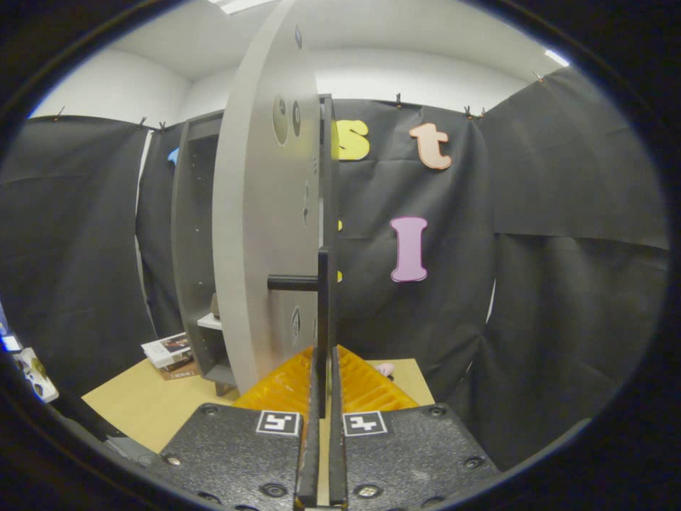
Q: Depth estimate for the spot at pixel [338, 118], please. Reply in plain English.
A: The z-distance from the camera to the spot at pixel [338, 118] is 928 mm.
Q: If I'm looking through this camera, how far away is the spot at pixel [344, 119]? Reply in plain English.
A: From the look of it, the spot at pixel [344, 119] is 928 mm from the camera.
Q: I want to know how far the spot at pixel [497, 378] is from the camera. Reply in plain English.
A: The camera sees the spot at pixel [497, 378] at a depth of 772 mm.
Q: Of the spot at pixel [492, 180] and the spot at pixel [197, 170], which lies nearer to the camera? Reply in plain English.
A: Looking at the spot at pixel [492, 180] and the spot at pixel [197, 170], what sits nearer the lens is the spot at pixel [197, 170].
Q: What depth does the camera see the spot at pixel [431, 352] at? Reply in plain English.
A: The depth of the spot at pixel [431, 352] is 1004 mm.
